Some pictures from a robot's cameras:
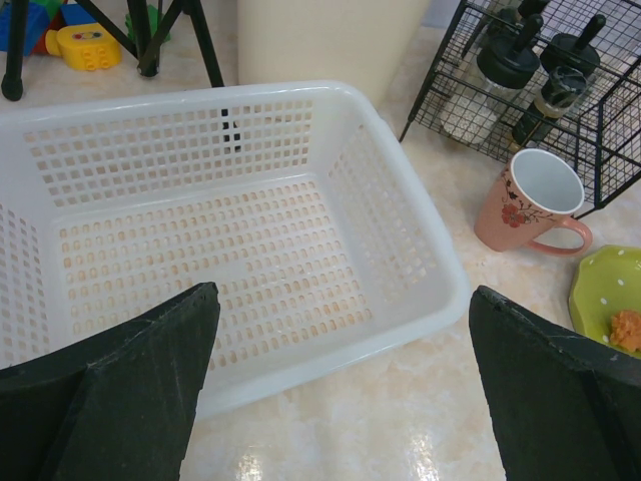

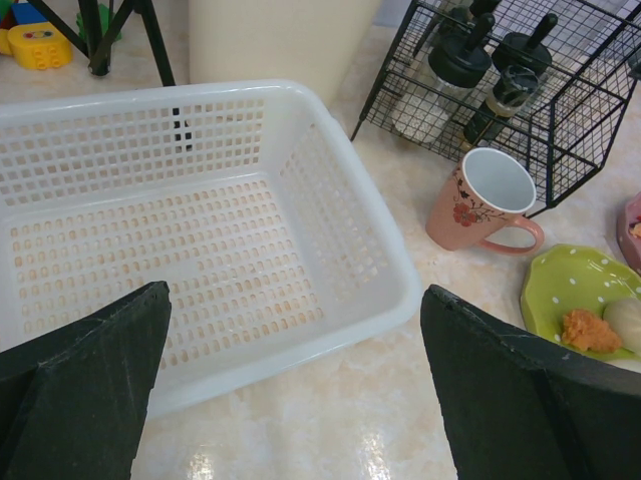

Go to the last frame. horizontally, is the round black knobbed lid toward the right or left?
right

